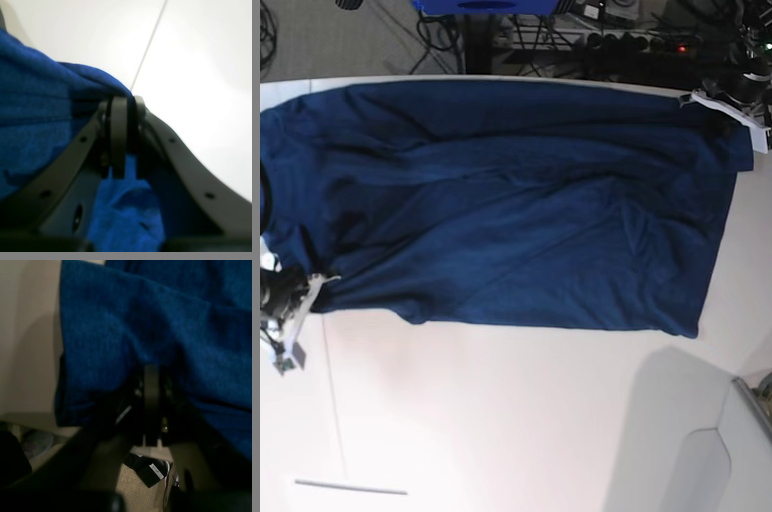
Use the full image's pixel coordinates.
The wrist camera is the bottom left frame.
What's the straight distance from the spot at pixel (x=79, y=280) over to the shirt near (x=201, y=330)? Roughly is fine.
about 8cm

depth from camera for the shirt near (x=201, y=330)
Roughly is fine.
about 11cm

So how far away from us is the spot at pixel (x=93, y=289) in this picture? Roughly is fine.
about 11cm

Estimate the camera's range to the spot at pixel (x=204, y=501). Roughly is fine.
about 4cm

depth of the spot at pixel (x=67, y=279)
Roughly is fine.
about 11cm

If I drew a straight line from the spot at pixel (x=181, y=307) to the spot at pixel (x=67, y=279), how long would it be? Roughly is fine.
about 7cm

